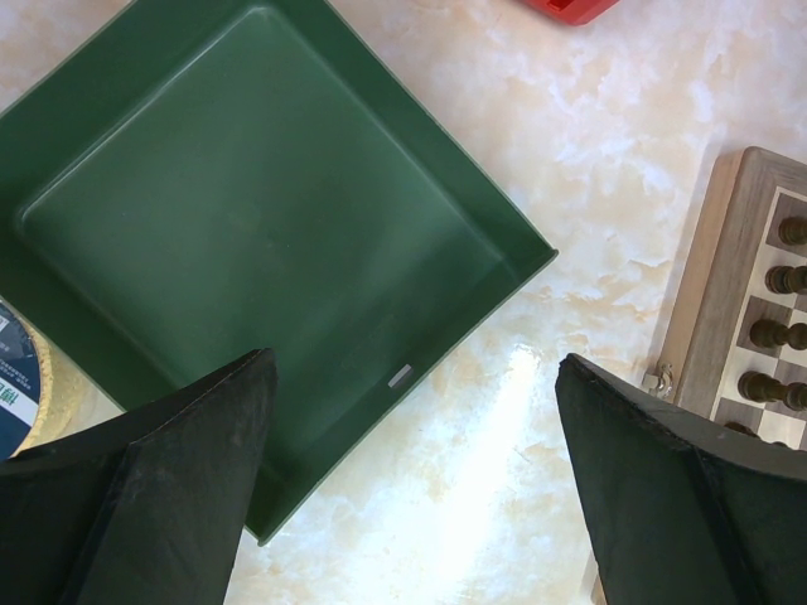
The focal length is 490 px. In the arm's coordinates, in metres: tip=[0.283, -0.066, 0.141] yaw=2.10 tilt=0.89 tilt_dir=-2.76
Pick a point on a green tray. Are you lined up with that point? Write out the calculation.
Green tray: at (225, 185)
Going straight down, the gripper lands at: (374, 338)
Error right in the picture ≈ -0.079 m
Error up in the picture ≈ 0.081 m
Picture right, in the arm's axes = (cos(yaw), sin(yaw)) = (cos(2.10), sin(2.10)) = (-0.505, 0.863)
Picture up, in the arm's axes = (-sin(yaw), cos(yaw)) = (-0.863, -0.505)
Move = error right × picture right + error up × picture up = -0.079 × (-0.505, 0.863) + 0.081 × (-0.863, -0.505) = (-0.030, -0.109) m
Goal = tip + move = (0.283, -0.066) + (-0.030, -0.109) = (0.253, -0.175) m
Length of the move = √((-0.030)² + (-0.109)²) = 0.113 m
Lined up (within 0.02 m)? 0.113 ≥ 0.02, so no
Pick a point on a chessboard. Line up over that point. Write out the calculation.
Chessboard: at (758, 188)
Going straight down, the gripper lands at: (374, 338)
Error right in the picture ≈ 0.218 m
Error up in the picture ≈ 0.085 m
Picture right, in the arm's axes = (cos(yaw), sin(yaw)) = (cos(2.10), sin(2.10)) = (-0.505, 0.863)
Picture up, in the arm's axes = (-sin(yaw), cos(yaw)) = (-0.863, -0.505)
Move = error right × picture right + error up × picture up = 0.218 × (-0.505, 0.863) + 0.085 × (-0.863, -0.505) = (-0.183, 0.145) m
Goal = tip + move = (0.283, -0.066) + (-0.183, 0.145) = (0.100, 0.079) m
Length of the move = √((-0.183)² + 0.145²) = 0.233 m
Lined up to begin with (within 0.02 m)? 0.233 ≥ 0.02, so no
